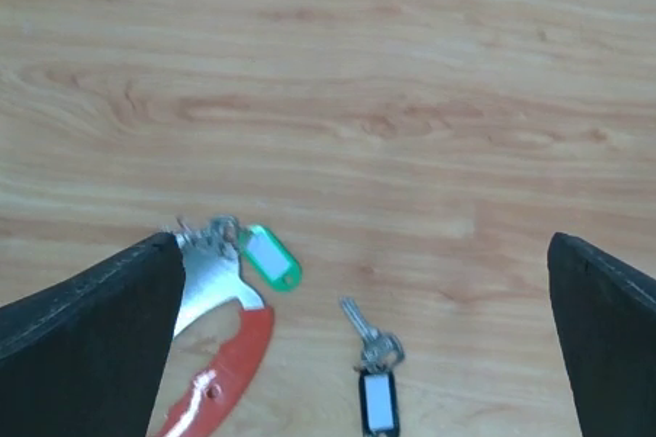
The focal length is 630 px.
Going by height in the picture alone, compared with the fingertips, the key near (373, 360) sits lower.
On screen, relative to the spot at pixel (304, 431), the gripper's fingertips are higher.
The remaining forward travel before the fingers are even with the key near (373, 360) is 7.3 centimeters.
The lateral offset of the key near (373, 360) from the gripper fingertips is 1.1 centimeters to the right.
